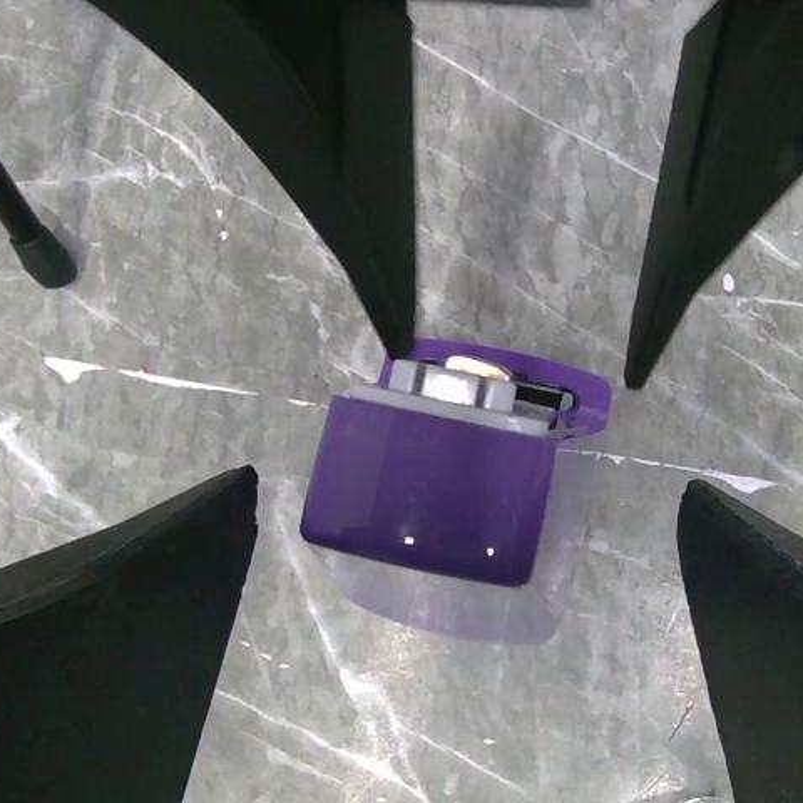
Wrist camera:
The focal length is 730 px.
With y pointing up, when moving the mouse from the purple metronome at pixel column 450, row 494 to the tripod leg at pixel column 40, row 251, is the vertical offset positive or negative?
positive
If the only one of the tripod leg at pixel column 40, row 251 and the purple metronome at pixel column 450, row 494 left unmoved is the one nearest the lens, is the purple metronome at pixel column 450, row 494 left unmoved?
yes
Does a band rising from the image's bottom edge touch the tripod leg at pixel column 40, row 251 before it touches the purple metronome at pixel column 450, row 494?
no
Relative to the tripod leg at pixel column 40, row 251, does the purple metronome at pixel column 450, row 494 belong to the foreground or the background of the shot?
the foreground
If this image were projected onto a thin screen and watched from in front of the screen, would the purple metronome at pixel column 450, row 494 appear to the left or right of the tripod leg at pixel column 40, row 251?
right
